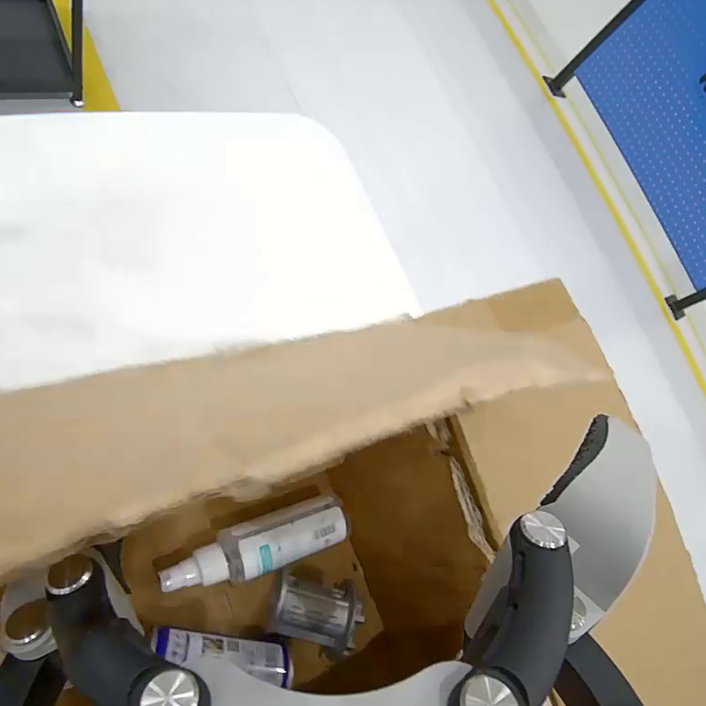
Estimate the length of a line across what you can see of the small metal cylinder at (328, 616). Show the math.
Actual size ≈ 6.7 cm
Endpoints: (275, 601), (360, 626)
Size in pixels = √((360 - 275)² + (626 - 601)²) = 89 px
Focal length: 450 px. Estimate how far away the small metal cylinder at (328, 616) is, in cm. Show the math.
Depth = focal length × actual size / size in pixels = 450 × 6.7 / 89 = 33.9 cm
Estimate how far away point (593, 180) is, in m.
2.344
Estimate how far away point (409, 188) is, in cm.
163.7
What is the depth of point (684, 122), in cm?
205.8
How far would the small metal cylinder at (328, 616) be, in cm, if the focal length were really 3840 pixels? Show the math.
Depth = focal length × actual size / size in pixels = 3840 × 6.7 / 89 = 289.1 cm
